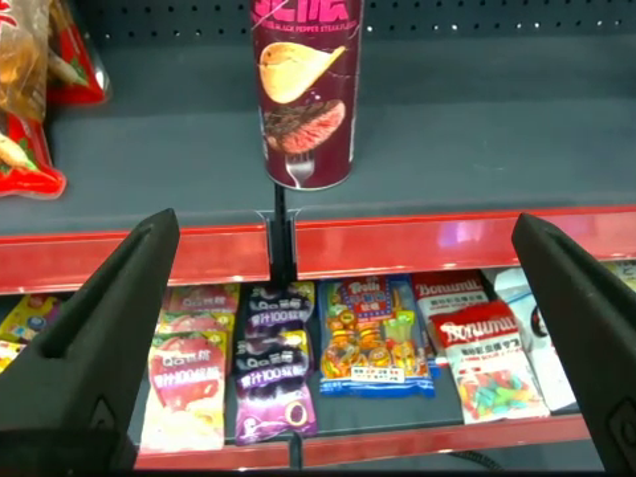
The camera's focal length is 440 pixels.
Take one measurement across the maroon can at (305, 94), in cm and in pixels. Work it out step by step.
Actual span: about 5.7 cm
Edge pixels: (259, 94), (355, 94)
Apparent span = 355 - 259 = 96 px
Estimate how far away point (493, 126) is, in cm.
36.4
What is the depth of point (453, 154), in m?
0.34
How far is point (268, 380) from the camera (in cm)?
61.5
